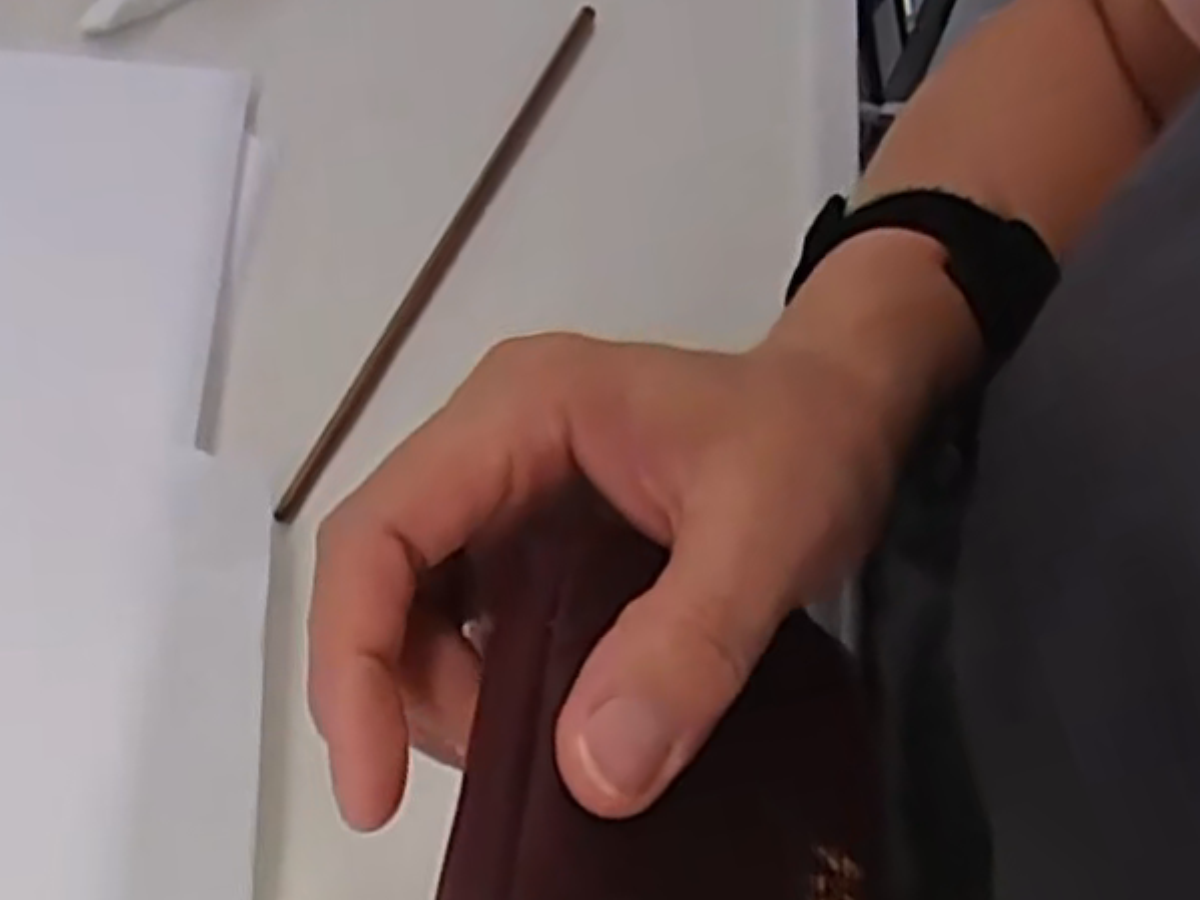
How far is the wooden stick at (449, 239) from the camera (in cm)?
42.8
